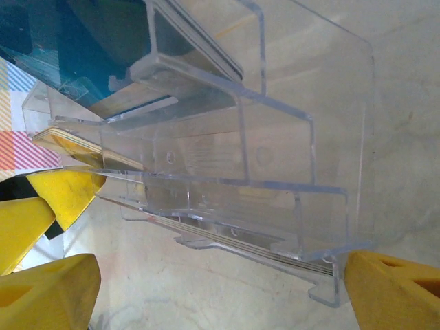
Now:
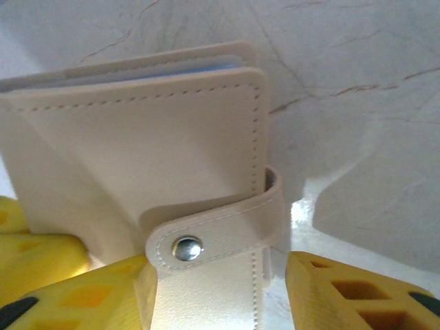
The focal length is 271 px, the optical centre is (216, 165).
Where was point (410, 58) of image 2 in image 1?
out of view
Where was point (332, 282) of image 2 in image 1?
on the gripper
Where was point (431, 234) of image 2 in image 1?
out of view
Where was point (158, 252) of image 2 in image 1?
moved
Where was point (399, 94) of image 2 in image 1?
out of view
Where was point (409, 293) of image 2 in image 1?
on the gripper
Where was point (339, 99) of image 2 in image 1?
out of view
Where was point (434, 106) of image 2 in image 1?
out of view
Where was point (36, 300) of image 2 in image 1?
on the gripper
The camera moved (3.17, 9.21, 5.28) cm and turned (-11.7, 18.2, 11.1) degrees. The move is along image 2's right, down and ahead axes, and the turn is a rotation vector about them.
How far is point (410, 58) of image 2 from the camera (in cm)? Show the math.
Same point in image 1: out of view, so can't triangulate
Depth: about 7.2 cm
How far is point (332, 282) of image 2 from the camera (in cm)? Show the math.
Same point in image 1: it moves with the camera, so can't triangulate
Depth: about 7.0 cm
